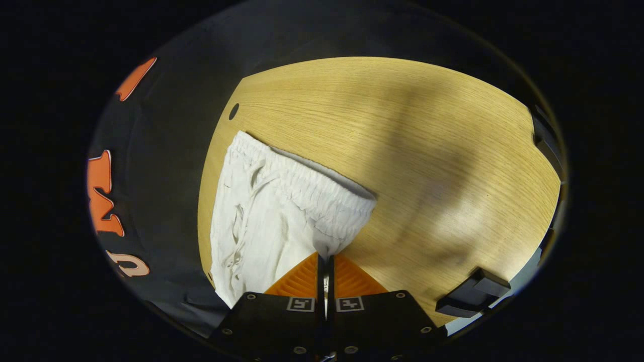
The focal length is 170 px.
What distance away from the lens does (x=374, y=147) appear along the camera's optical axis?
0.139m

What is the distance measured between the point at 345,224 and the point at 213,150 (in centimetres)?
48.7

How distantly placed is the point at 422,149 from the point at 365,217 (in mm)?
84

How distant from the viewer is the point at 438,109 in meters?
0.102

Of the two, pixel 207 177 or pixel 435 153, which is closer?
pixel 435 153

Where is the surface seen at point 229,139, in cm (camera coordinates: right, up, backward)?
(-23.0, 12.9, -33.6)

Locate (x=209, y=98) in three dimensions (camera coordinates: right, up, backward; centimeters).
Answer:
(-37.7, 32.5, -36.1)

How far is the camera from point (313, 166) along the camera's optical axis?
0.173 m

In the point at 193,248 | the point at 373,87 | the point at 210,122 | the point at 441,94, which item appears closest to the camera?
the point at 441,94

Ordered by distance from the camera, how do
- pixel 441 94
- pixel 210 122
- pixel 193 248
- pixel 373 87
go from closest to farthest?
pixel 441 94 → pixel 373 87 → pixel 210 122 → pixel 193 248

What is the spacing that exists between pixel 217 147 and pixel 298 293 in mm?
482

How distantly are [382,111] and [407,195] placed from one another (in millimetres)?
93

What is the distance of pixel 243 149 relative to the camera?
25.6 cm

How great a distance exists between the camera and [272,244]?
18.7cm

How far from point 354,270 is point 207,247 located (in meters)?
0.618

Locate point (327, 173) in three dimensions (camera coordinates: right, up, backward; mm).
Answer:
(4, 13, -161)

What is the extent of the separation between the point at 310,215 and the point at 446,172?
132 millimetres

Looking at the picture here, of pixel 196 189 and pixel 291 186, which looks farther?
pixel 196 189

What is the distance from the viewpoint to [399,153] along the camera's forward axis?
125mm

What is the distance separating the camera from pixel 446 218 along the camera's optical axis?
98 millimetres

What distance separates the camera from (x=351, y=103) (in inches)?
6.08

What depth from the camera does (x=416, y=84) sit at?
112mm

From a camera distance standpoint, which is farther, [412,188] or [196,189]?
[196,189]
